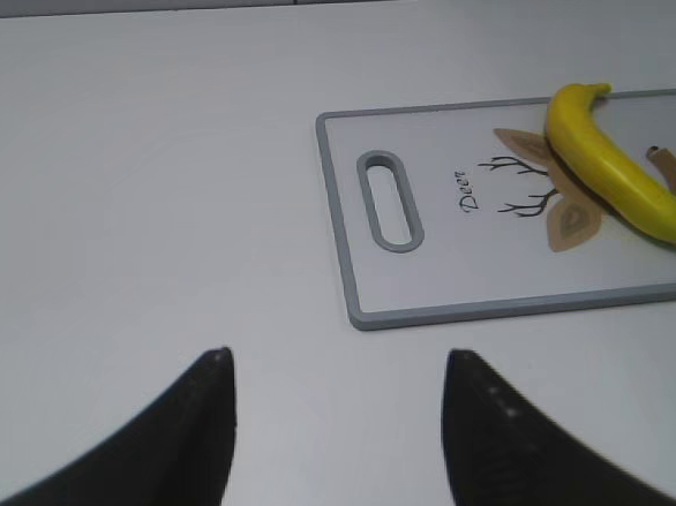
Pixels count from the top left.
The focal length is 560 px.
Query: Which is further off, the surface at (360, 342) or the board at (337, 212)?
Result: the board at (337, 212)
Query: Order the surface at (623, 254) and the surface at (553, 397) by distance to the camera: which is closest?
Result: the surface at (553, 397)
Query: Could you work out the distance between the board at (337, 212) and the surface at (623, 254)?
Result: about 21.5 centimeters
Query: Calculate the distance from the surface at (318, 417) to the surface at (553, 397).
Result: about 14.8 centimeters
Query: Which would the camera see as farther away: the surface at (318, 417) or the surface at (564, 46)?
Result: the surface at (564, 46)
